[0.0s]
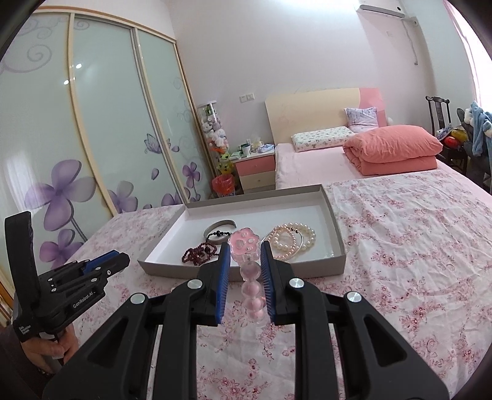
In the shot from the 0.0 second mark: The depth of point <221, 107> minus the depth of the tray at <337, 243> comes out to 1883mm.
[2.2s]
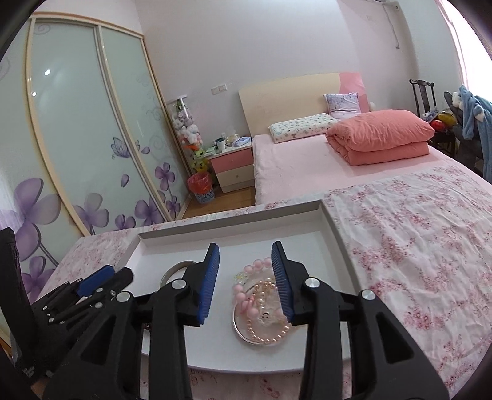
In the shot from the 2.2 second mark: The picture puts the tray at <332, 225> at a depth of 210mm.
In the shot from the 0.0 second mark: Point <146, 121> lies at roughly 1354mm from the camera.
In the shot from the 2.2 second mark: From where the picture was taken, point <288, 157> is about 1300mm away.
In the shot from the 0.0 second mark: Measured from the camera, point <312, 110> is 1897mm away.
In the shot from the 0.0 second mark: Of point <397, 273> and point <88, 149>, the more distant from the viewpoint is point <88, 149>.
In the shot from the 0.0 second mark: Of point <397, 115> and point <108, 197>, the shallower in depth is point <108, 197>.
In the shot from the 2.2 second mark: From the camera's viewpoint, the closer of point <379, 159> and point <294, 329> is point <294, 329>.
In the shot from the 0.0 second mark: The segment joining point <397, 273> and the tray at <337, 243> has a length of 99mm.
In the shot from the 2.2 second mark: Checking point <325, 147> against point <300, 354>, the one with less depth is point <300, 354>.
